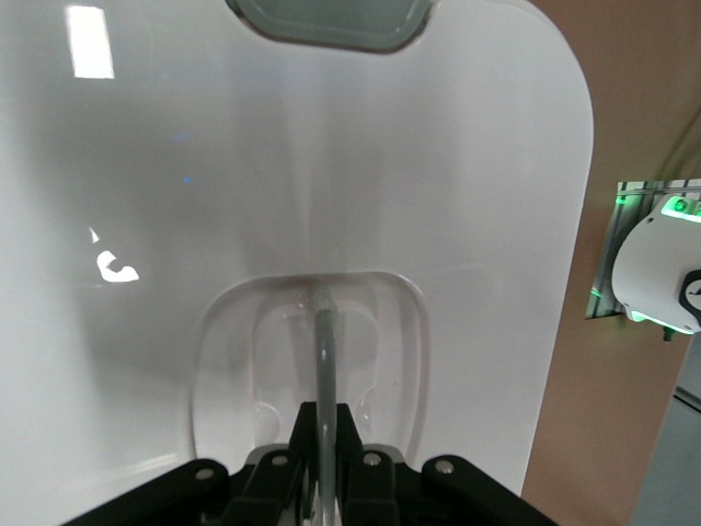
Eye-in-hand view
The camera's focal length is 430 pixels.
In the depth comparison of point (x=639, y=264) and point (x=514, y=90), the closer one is point (x=514, y=90).
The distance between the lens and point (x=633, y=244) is 0.548 meters.
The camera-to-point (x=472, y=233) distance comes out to 0.219 meters.
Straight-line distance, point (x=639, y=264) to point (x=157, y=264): 0.577 meters.
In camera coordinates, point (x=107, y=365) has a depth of 0.176 meters.
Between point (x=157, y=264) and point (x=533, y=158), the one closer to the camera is point (x=157, y=264).
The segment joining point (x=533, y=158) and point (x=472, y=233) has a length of 0.053 meters.
